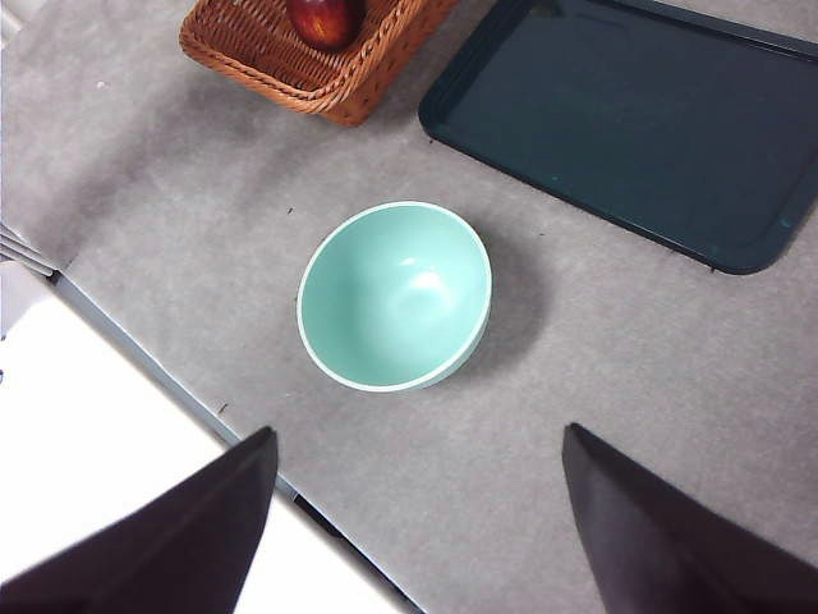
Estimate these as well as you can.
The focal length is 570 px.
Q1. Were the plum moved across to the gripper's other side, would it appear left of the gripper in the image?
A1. no

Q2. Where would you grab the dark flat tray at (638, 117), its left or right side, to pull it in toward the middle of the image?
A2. left

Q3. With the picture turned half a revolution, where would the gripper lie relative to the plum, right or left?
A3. left

